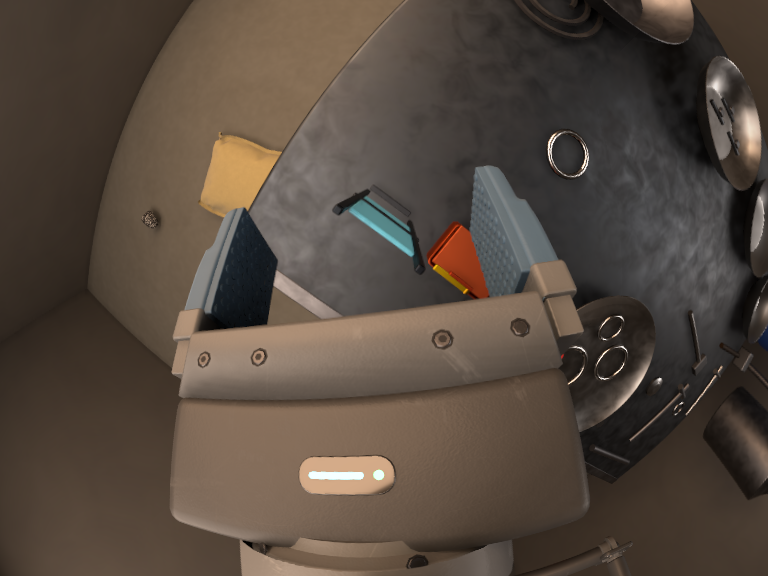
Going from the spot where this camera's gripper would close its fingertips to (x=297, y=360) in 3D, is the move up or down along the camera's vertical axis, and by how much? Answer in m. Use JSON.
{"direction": "down", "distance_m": 0.047}

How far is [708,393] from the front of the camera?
143.0 centimetres

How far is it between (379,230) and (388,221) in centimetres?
6.6

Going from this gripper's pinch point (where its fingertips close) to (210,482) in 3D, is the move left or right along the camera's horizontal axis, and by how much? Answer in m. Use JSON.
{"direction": "left", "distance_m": 0.030}

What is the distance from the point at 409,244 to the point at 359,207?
0.062 meters

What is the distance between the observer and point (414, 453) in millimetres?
51

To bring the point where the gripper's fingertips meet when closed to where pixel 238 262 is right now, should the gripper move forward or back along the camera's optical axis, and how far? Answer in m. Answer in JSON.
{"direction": "back", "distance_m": 0.019}

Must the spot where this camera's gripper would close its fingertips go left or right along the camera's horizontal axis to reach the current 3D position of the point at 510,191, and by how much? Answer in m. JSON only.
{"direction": "right", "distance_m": 0.054}

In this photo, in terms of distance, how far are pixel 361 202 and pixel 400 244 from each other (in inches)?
3.21

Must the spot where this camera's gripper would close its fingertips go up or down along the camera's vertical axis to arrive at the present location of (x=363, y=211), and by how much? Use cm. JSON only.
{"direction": "up", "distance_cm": 4.3}

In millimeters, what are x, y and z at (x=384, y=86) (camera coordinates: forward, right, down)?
(506, 1, -396)

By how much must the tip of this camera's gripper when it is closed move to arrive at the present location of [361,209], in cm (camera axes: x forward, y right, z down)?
(16.2, -1.3, -4.6)

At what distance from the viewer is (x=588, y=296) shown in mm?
645

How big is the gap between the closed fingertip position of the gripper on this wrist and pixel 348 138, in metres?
0.502

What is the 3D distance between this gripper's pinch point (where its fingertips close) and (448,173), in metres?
0.500

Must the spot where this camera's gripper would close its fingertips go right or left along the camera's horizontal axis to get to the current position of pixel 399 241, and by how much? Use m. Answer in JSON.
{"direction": "right", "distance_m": 0.023}

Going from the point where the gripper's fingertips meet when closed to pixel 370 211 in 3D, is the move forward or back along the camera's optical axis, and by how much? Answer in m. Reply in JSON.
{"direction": "forward", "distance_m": 0.185}

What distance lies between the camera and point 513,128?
521mm

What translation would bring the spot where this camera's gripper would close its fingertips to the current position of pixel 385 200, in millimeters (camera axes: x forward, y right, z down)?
(458, 12, -143)

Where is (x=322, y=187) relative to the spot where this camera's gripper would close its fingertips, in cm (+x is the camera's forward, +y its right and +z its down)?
(46.0, -11.6, -17.4)
